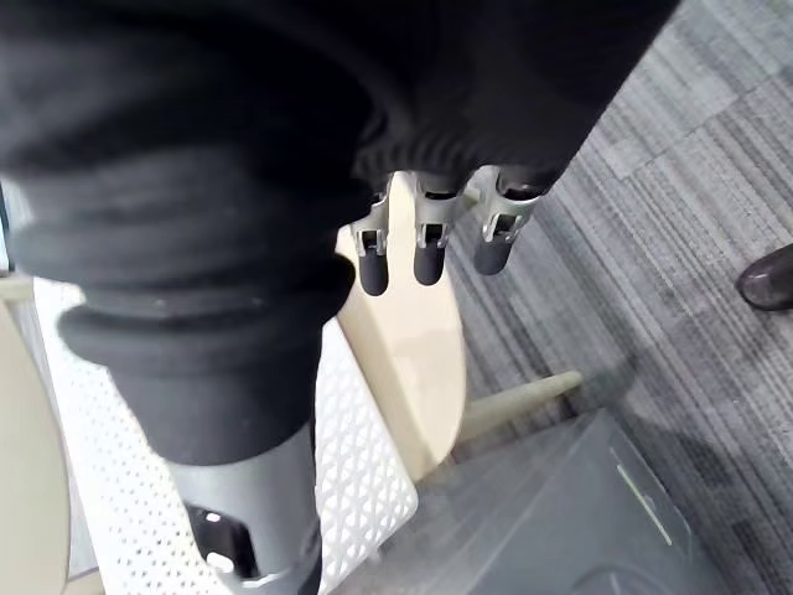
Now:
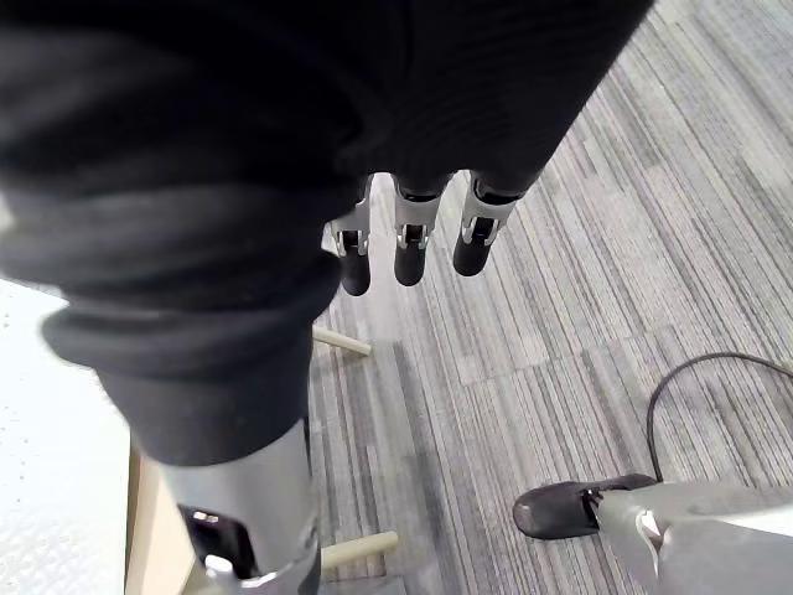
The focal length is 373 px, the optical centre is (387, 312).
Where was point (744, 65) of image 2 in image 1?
out of view
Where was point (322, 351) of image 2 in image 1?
hidden
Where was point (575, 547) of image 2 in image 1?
out of view
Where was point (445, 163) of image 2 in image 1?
on the gripper
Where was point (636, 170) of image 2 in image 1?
out of view
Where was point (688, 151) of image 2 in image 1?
out of view
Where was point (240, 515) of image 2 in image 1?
on the gripper
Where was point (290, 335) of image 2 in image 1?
on the gripper
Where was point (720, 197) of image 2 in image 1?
out of view
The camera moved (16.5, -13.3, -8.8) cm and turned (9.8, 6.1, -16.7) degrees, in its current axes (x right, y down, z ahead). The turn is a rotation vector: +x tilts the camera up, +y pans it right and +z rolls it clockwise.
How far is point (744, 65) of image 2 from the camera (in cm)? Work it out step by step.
Match in image 1: out of view, so can't triangulate
Estimated depth ≈ 60.7 cm
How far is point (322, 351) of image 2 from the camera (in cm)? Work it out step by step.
Match in image 1: hidden, so can't triangulate
Estimated depth ≈ 86.1 cm
